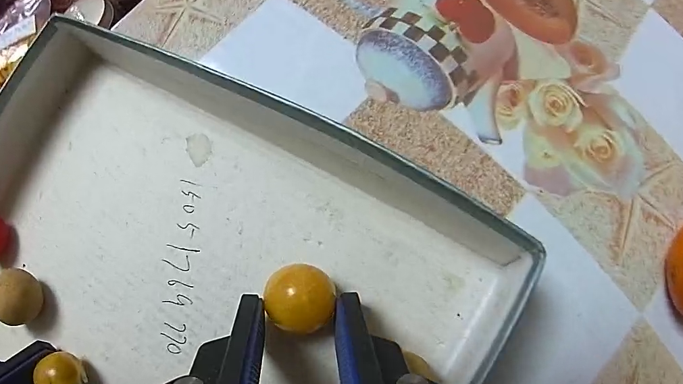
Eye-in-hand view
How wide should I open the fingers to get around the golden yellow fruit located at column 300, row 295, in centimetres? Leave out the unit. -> 2.1
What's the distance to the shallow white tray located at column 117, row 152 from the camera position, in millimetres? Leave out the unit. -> 161
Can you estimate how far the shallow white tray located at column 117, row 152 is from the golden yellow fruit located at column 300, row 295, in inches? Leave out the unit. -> 3.9
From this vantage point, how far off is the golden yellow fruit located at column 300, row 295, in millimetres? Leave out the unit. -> 115
